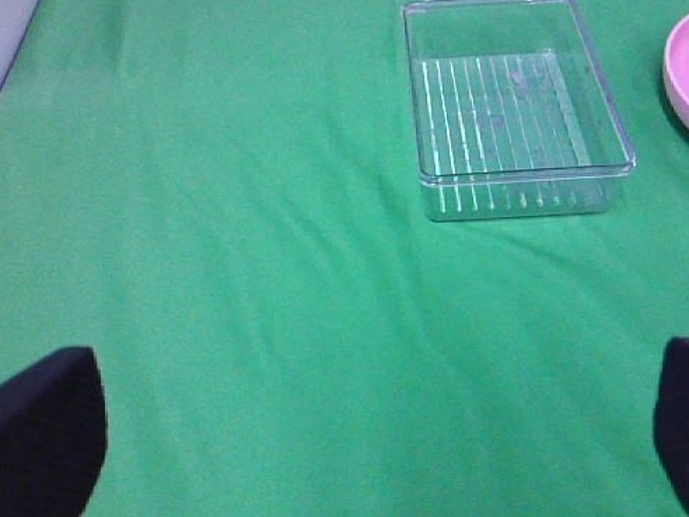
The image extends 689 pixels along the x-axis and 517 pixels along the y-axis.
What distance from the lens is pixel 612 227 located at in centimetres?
44.3

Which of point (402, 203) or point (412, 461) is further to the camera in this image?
point (402, 203)

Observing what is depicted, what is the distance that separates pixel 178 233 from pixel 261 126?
110 mm

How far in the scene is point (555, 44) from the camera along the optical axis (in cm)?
54.8

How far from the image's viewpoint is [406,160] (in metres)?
0.49

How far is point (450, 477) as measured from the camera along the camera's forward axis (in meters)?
0.36

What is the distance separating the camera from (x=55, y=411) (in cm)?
10.7

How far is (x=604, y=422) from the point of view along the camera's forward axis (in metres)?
0.37

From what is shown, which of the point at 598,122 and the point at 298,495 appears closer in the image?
the point at 298,495

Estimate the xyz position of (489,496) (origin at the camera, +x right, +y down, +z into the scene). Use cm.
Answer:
(7.3, 11.8, 35.3)

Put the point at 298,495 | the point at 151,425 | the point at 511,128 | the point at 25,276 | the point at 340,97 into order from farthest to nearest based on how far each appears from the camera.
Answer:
1. the point at 340,97
2. the point at 511,128
3. the point at 25,276
4. the point at 151,425
5. the point at 298,495

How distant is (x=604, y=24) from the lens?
0.56 metres

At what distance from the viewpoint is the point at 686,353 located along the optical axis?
0.11 meters

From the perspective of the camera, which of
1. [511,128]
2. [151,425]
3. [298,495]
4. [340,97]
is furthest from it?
[340,97]

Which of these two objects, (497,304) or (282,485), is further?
(497,304)

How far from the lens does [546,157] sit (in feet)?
1.57

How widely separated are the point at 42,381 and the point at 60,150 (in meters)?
0.46

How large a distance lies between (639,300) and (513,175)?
0.346ft

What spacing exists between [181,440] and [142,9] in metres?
0.41

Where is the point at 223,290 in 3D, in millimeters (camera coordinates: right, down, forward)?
(-75, 20, 438)

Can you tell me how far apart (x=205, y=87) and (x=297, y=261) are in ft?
0.64

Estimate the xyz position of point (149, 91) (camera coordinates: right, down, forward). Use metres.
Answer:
(-0.156, -0.134, 0.557)

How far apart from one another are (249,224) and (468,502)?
8.76 inches
